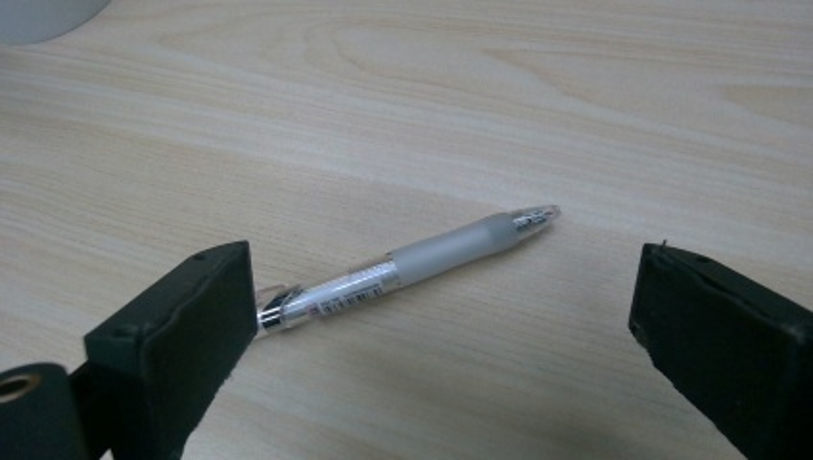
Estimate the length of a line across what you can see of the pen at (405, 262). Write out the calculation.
True size ~ 1.2 cm
Edge pixels: (400, 247), (413, 284)
Size in the image = sqrt((413 - 400)**2 + (284 - 247)**2) = 39 px
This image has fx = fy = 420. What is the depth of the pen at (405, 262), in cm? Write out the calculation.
Depth = focal length * true size / size in the image = 420 * 1.2 / 39 = 12.9 cm
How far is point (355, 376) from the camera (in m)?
0.128
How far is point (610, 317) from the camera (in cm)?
12.6
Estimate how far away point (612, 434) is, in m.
0.114
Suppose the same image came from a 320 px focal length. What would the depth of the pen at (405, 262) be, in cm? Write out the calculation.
Depth = focal length * true size / size in the image = 320 * 1.2 / 39 = 9.8 cm
